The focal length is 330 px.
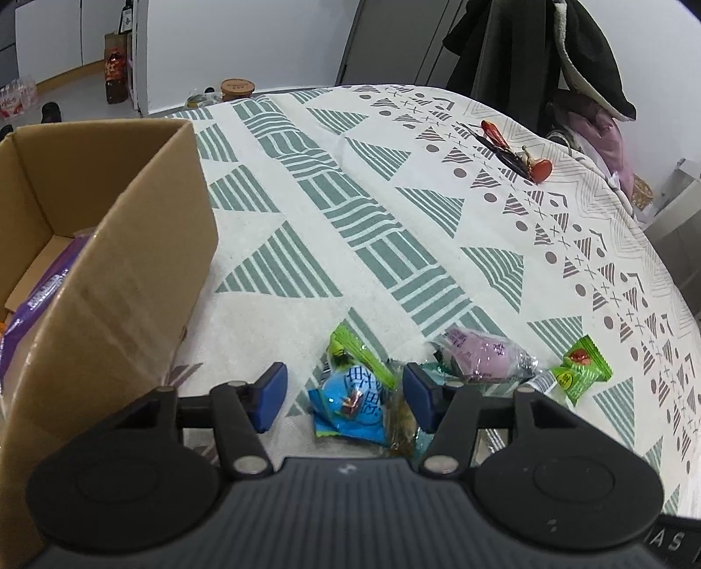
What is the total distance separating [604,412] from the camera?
0.183 metres

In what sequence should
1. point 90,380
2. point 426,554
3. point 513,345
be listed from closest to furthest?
point 426,554
point 90,380
point 513,345

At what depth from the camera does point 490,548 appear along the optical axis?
0.036m

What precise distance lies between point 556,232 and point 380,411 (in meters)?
0.319

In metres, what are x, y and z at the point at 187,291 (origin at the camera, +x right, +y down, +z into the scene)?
(-0.074, 0.000, 0.140)

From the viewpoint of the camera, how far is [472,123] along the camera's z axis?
454mm

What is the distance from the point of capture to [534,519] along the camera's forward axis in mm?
39

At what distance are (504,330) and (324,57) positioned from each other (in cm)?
152.8

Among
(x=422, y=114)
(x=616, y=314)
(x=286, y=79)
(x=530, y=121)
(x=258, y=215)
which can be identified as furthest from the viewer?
(x=286, y=79)

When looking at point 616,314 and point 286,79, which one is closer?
point 616,314

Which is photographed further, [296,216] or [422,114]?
[422,114]

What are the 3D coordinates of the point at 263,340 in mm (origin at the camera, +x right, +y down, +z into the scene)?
(-45, 26, 171)

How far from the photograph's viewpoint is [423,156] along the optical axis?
0.338m

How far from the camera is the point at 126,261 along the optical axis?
88mm

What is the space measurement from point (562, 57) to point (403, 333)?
28.57 inches

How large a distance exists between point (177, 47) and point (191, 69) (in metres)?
0.125

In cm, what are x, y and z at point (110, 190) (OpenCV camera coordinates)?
(-12.9, -5.5, 13.8)

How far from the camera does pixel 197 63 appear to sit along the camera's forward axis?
91.7 cm

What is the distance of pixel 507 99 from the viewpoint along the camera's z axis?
0.538 metres

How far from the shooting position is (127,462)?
0.051 meters

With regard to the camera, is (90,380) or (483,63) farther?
(483,63)

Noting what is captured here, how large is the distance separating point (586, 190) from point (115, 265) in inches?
23.21

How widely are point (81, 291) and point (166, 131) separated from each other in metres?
0.085
